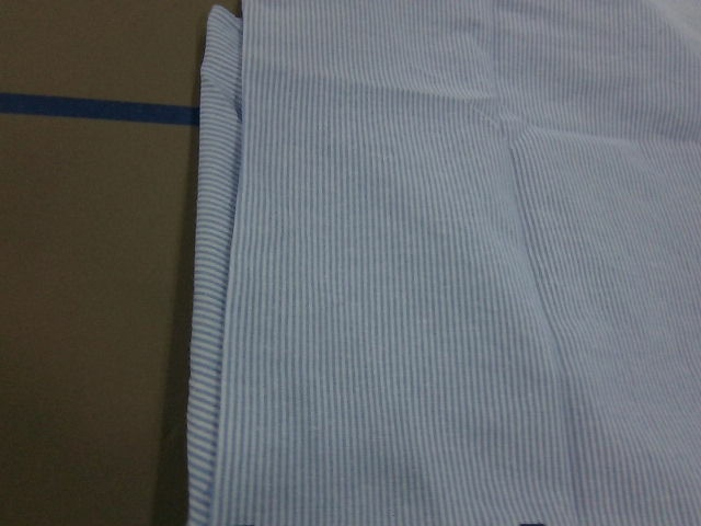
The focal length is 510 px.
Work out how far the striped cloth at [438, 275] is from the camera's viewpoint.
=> About 21.1 centimeters
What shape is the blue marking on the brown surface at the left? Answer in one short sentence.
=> It is a straight, narrow strip.
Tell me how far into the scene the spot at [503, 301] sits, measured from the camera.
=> About 21.2 centimeters
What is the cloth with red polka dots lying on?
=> The cloth has no red polka dots; it has thin blue and white stripes, and lies on a brown surface.
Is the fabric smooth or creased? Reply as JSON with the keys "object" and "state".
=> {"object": "fabric", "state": "creased"}
